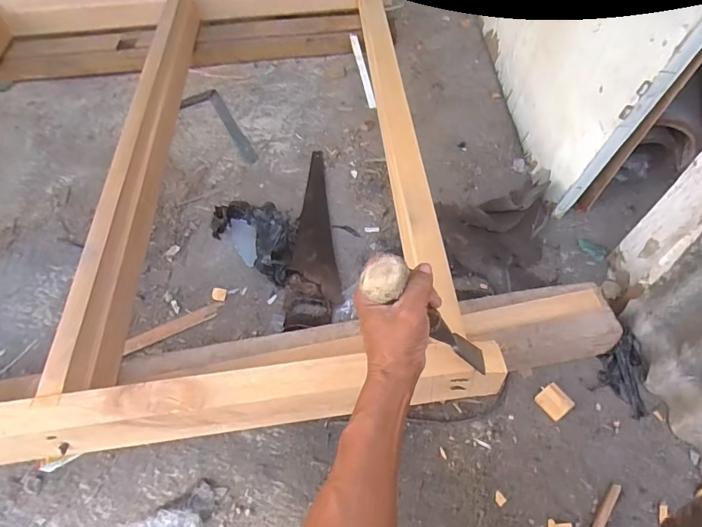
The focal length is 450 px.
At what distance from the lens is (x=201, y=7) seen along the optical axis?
1.289 metres

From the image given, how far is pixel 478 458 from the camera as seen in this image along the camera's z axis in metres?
0.655

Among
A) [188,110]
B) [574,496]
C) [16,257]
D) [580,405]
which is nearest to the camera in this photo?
[574,496]

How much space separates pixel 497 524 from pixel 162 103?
101.2 cm

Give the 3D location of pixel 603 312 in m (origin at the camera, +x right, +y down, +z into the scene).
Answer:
(0.406, 0.079, 0.677)

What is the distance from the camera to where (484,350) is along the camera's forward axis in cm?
58.5

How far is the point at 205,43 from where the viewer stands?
1.296m

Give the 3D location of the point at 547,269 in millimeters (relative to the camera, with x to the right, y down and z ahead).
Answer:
(380, 11, 827)

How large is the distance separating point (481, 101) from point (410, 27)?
0.383 metres

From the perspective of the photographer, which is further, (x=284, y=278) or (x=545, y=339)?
(x=284, y=278)

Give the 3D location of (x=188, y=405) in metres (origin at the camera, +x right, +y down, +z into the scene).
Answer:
(-0.200, 0.177, 0.577)

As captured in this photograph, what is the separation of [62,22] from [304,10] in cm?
69.1

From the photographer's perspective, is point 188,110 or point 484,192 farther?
point 188,110

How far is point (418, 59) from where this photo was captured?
48.94 inches

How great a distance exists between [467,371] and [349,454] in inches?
9.83

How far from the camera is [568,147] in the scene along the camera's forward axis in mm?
829

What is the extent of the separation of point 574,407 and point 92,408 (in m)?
0.678

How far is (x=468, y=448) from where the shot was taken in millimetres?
666

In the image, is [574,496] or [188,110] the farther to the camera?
[188,110]

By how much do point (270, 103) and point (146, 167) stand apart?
16.49 inches

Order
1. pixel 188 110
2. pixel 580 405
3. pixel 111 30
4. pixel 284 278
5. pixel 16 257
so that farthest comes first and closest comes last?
pixel 111 30 > pixel 188 110 > pixel 16 257 > pixel 284 278 > pixel 580 405

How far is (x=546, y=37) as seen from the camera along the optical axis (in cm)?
90.3

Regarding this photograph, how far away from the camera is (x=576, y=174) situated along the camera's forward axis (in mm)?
807
